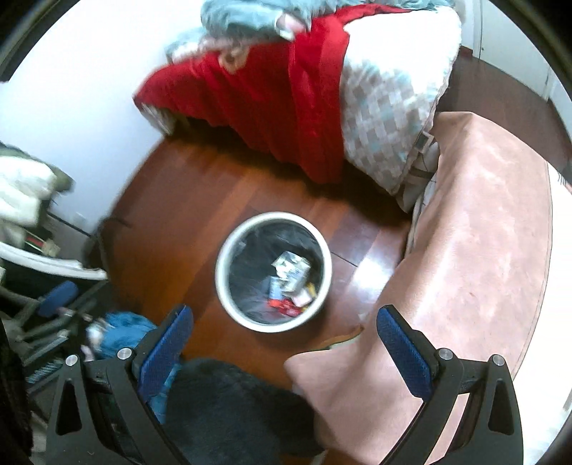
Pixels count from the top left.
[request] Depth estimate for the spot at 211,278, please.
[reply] 790 millimetres
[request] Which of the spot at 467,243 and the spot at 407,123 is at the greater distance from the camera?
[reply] the spot at 407,123
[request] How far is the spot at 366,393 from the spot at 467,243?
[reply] 199 millimetres
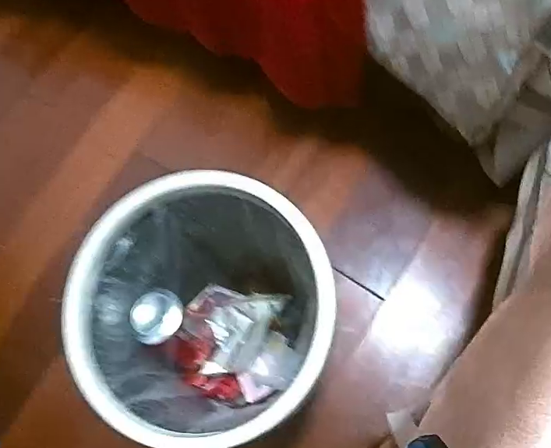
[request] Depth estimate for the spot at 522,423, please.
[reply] 185 millimetres
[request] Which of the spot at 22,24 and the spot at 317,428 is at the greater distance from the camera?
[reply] the spot at 22,24
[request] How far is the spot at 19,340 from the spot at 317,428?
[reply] 509 millimetres
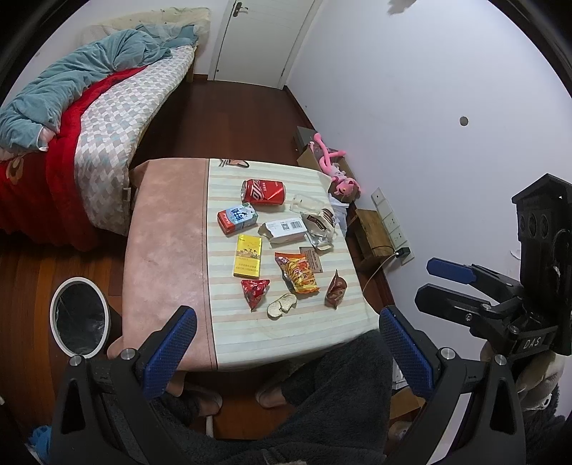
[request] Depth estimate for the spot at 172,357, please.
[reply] 80 millimetres
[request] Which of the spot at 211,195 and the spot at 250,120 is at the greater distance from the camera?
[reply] the spot at 250,120
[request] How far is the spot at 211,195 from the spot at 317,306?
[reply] 388 millimetres
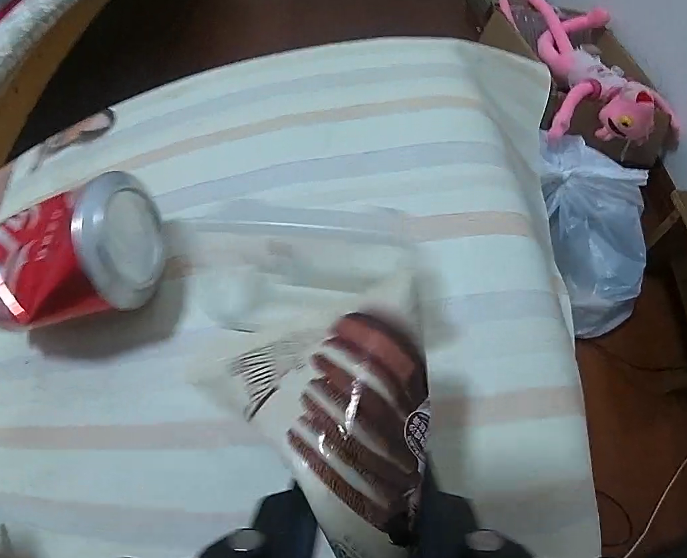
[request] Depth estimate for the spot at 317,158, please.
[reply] 212 millimetres
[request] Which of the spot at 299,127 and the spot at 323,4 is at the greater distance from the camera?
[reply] the spot at 323,4
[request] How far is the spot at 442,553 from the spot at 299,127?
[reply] 216 millimetres
